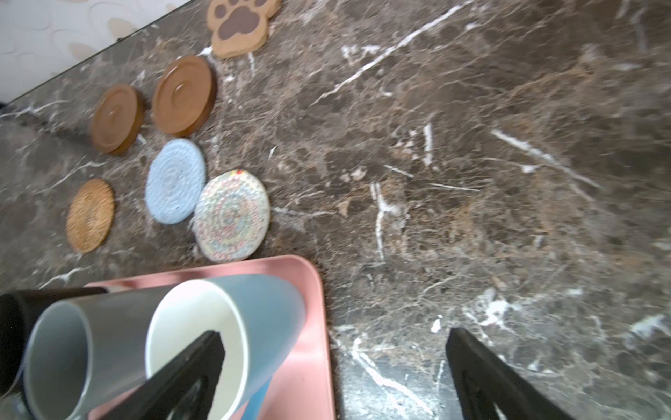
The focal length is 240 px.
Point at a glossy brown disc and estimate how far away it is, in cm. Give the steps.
Pixel: (185, 93)
Edge pixels: (173, 134), (196, 56)
Span in the image = sqrt((196 - 173)^2 + (134 - 56)^2) = 81 px
True span ≈ 10.8 cm
Distance = focal length * true span / span in the image = 240 * 10.8 / 81 = 32.0 cm
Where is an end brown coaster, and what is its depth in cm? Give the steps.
Pixel: (92, 207)
Edge pixels: (79, 251), (102, 179)
Span in the image = sqrt((102 - 79)^2 + (251 - 179)^2) = 76 px
True span ≈ 11.1 cm
Distance = focal length * true span / span in the image = 240 * 11.1 / 76 = 35.1 cm
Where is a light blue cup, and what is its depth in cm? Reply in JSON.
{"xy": [250, 307], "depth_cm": 15.2}
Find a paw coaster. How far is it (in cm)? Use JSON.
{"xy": [236, 18], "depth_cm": 32.0}
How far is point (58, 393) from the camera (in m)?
0.185
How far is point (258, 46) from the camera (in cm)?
30.7
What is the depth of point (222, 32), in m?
0.326
